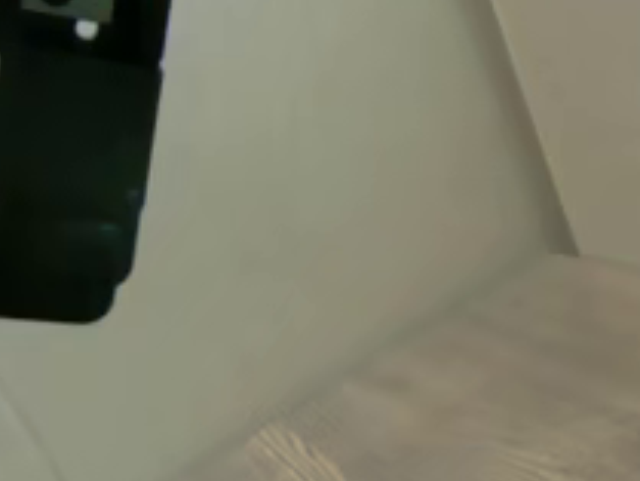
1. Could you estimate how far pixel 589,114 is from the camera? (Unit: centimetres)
98.0
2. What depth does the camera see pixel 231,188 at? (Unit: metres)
1.035
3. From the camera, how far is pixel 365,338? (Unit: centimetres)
110.6
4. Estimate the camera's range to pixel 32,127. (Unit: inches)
6.7
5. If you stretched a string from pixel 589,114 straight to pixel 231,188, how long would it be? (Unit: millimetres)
363
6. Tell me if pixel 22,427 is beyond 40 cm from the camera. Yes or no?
yes
